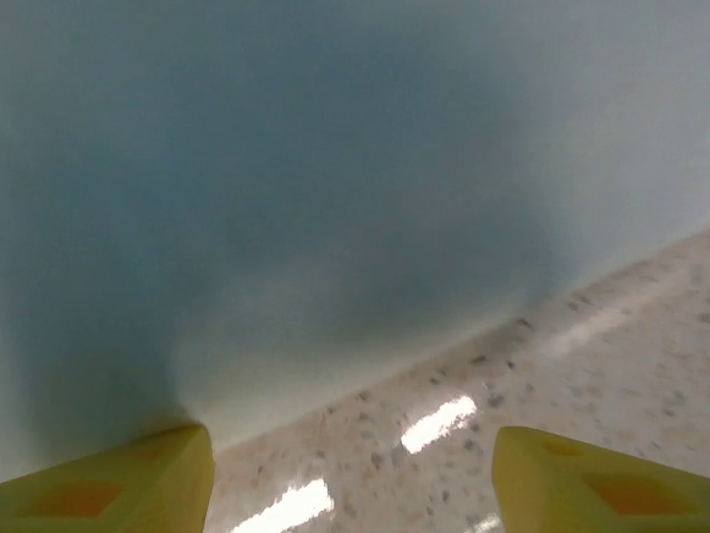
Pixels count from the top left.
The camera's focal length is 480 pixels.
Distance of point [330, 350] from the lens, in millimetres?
It's 102mm away.
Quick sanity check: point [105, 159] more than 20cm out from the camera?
No
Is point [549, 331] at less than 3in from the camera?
No
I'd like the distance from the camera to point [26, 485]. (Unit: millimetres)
Depth: 66mm.
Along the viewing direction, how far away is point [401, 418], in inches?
Point [401, 418] sits about 4.3in away.
